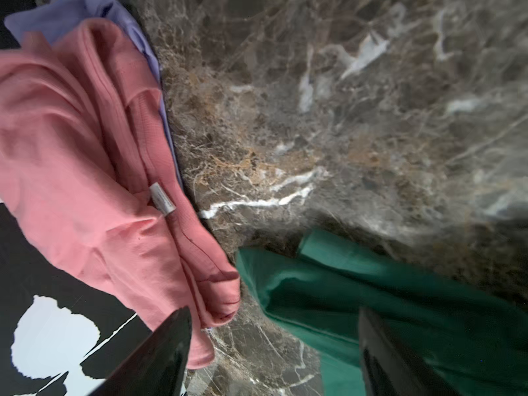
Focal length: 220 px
<question>How far is the lavender t-shirt at (59,16) from where the fingertips are? Give it in m.</question>
<answer>0.245 metres, roughly.</answer>
